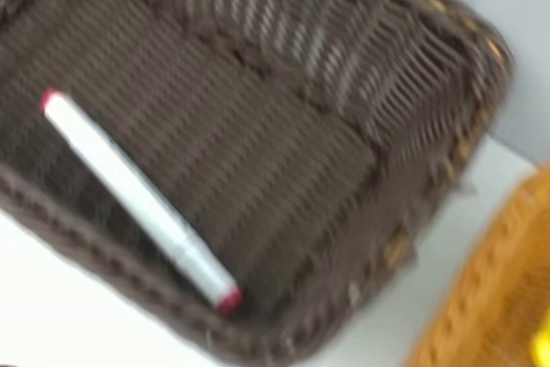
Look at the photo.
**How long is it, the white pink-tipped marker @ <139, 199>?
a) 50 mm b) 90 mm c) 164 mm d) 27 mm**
c) 164 mm

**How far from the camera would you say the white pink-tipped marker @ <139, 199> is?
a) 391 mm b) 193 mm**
a) 391 mm

